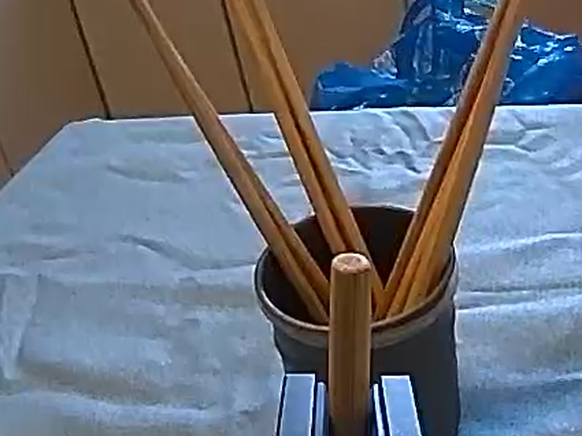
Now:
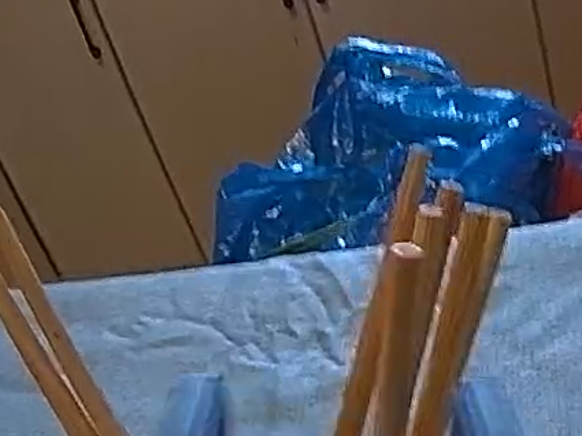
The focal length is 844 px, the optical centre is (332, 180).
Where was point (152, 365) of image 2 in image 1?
[268, 167]
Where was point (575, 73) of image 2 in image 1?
out of view
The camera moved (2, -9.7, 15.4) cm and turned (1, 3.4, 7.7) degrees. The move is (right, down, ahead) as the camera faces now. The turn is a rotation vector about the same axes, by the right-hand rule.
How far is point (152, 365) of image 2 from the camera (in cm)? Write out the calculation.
Same point in image 1: (268, 167)
Lens distortion: too large to triangulate
Depth ≈ 46.8 cm
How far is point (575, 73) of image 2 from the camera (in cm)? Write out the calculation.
Same point in image 1: out of view, so can't triangulate
Depth ≈ 138.0 cm
